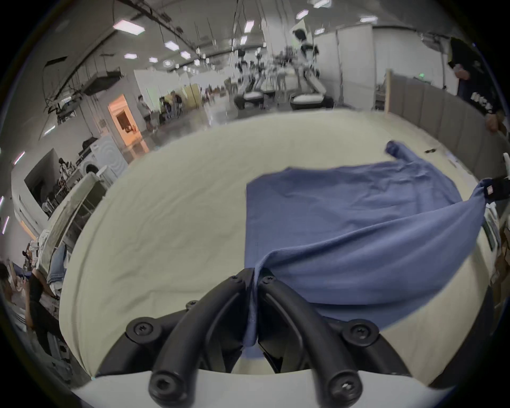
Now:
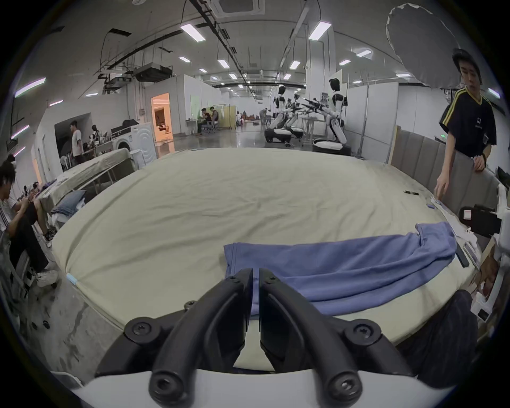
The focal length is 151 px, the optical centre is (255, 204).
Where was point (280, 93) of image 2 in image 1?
[241, 56]
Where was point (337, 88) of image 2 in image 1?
[304, 38]
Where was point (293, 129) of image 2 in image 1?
[264, 90]
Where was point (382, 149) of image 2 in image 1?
[366, 93]
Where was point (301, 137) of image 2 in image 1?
[275, 96]
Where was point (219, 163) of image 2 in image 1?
[181, 165]
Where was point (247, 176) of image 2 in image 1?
[221, 181]
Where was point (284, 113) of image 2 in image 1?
[250, 76]
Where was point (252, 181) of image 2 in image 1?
[230, 192]
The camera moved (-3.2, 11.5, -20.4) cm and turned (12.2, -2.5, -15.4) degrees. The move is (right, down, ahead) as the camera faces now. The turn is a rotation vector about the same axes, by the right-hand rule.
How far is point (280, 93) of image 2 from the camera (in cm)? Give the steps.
In image 1: (241, 56)
Lens distortion: too large to triangulate
Depth ≈ 317.4 cm
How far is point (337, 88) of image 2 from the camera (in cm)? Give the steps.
In image 1: (304, 38)
Lens distortion: too large to triangulate
Depth ≈ 184.4 cm
